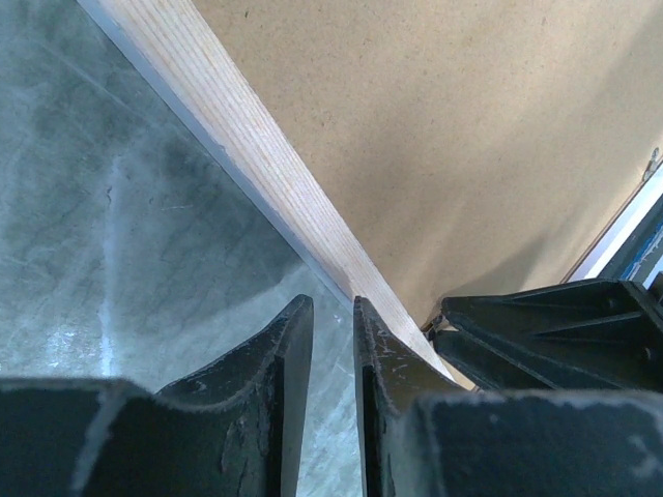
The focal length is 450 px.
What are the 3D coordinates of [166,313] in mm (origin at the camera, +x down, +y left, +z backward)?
(20, 51, -139)

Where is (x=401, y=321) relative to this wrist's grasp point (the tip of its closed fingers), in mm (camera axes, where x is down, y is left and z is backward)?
(11, -28, -30)

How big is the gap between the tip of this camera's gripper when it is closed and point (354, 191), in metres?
0.04

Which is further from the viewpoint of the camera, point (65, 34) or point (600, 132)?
point (600, 132)

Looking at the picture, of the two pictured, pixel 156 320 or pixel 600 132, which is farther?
pixel 600 132

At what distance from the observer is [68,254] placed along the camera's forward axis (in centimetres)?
11.6

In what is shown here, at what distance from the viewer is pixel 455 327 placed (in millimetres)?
197

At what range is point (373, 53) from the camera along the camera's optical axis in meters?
0.13

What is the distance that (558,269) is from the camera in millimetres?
270

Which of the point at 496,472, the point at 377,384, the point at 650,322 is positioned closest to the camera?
the point at 496,472

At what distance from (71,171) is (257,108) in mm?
47

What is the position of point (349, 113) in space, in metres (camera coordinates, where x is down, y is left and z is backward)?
(-0.041, -0.006, -0.136)

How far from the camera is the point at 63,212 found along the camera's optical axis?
0.11 m

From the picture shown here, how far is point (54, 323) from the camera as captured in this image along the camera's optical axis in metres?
0.12

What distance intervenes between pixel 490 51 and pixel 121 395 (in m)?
0.17

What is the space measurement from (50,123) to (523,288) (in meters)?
0.23

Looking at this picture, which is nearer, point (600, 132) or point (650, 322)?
point (650, 322)

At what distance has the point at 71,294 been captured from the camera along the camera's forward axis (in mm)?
121

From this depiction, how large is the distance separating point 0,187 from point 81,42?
0.122 ft

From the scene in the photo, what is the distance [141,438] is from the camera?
0.04m

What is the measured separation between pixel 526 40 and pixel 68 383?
0.19m

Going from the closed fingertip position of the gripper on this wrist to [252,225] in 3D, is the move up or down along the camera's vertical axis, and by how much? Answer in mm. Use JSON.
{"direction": "up", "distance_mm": 26}

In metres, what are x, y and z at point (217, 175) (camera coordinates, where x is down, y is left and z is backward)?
(-0.021, 0.033, -0.131)

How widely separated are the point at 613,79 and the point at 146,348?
24.5cm

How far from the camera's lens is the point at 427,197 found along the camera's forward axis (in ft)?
0.57

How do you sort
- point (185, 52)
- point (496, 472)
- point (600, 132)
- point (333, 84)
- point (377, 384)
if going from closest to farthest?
1. point (496, 472)
2. point (377, 384)
3. point (185, 52)
4. point (333, 84)
5. point (600, 132)

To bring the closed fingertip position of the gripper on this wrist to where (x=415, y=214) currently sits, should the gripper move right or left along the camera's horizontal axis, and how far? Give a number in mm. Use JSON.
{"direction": "right", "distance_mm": 33}
